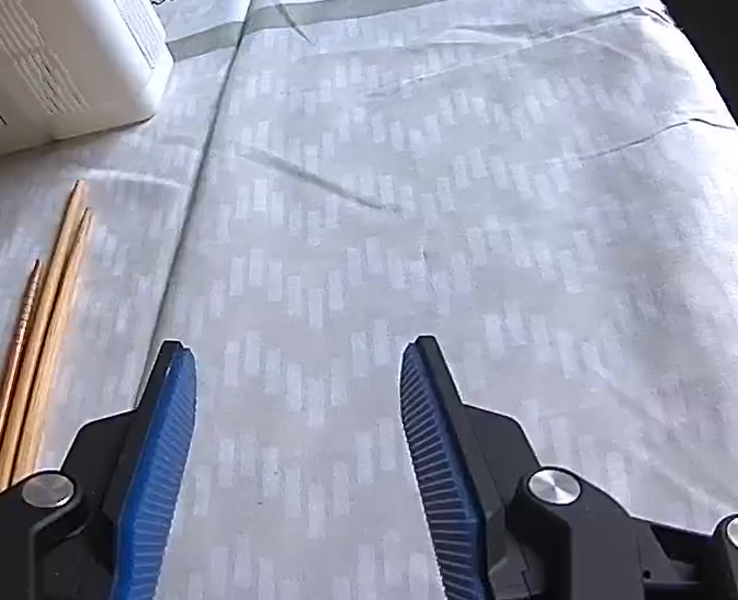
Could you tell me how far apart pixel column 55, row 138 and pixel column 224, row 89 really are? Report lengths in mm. Roughly 94 millimeters
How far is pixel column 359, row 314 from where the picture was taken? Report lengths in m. Roughly 0.218 meters
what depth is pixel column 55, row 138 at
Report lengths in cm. Roughly 31.1 centimeters
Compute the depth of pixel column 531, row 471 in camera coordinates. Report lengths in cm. Roughly 9.0 centimeters
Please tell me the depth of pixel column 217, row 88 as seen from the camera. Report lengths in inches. Roughly 12.0 inches
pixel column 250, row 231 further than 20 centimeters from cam Yes
